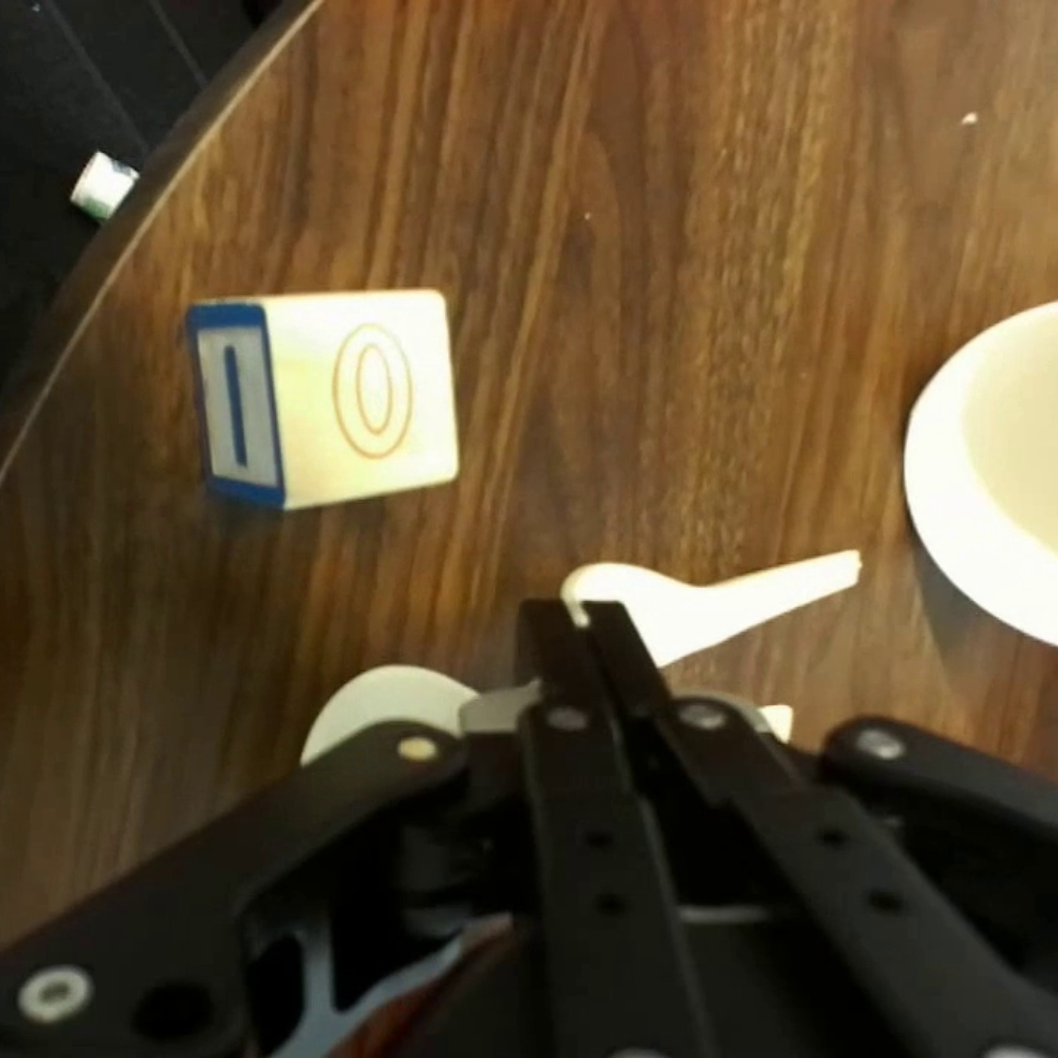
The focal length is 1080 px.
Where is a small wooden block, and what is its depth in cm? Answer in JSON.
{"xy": [322, 365], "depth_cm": 15.7}
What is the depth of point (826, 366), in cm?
27.5
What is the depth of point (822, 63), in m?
0.259
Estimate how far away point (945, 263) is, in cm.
30.1
